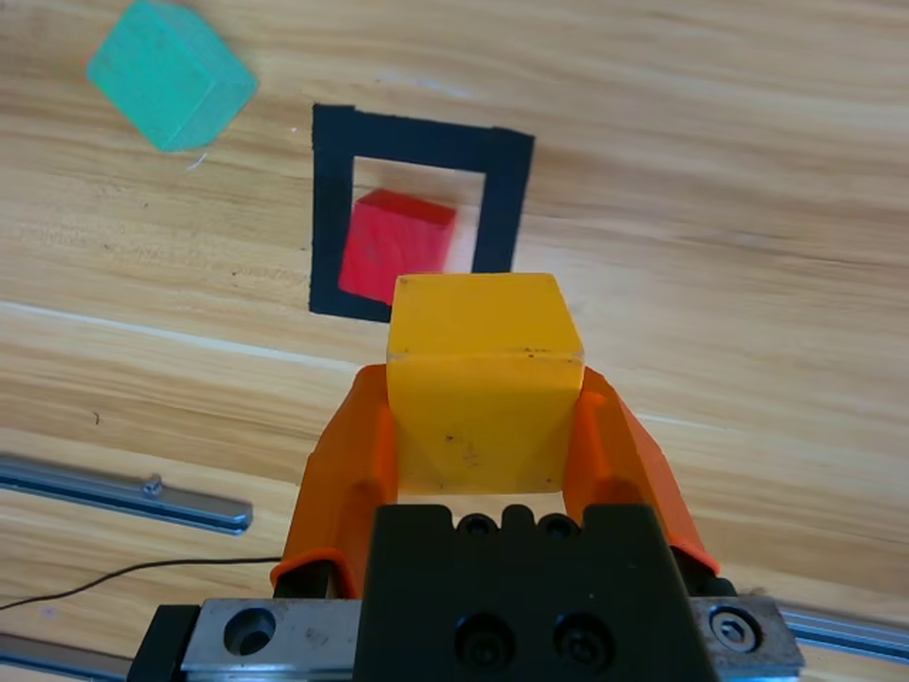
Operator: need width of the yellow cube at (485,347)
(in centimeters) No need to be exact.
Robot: 4 centimetres
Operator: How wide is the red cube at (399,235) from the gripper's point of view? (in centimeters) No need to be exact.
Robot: 4 centimetres
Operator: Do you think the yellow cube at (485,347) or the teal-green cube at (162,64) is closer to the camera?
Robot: the yellow cube
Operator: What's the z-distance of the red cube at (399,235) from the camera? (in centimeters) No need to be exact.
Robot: 23 centimetres
